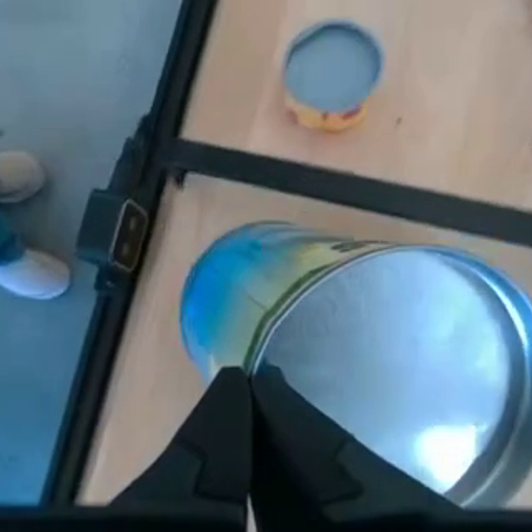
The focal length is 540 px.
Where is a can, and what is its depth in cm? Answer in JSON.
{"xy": [333, 65], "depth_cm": 34.3}
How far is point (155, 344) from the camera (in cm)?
38.1
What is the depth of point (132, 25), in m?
1.239
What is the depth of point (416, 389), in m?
0.128
